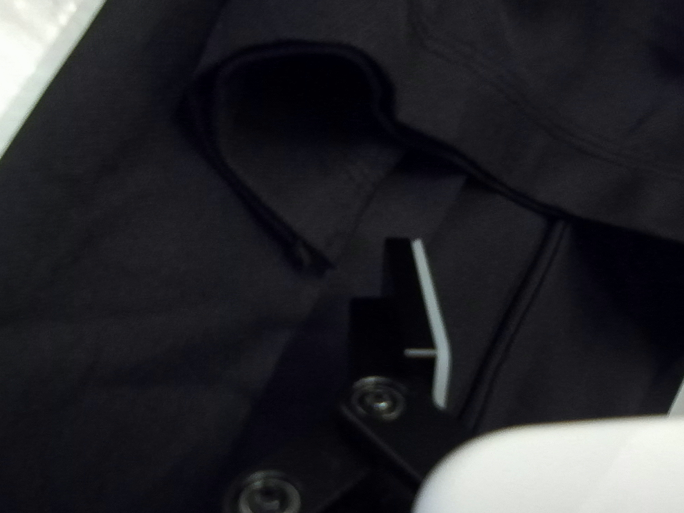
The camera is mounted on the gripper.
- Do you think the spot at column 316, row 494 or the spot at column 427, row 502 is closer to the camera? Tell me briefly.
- Should be the spot at column 427, row 502.
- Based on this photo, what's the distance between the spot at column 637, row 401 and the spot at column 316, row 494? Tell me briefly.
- About 0.199 metres.
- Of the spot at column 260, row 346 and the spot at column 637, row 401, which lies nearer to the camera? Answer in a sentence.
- The spot at column 260, row 346 is nearer.
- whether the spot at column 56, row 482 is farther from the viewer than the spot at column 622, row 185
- Nope.
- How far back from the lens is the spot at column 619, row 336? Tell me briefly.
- Somewhere near 0.251 metres.
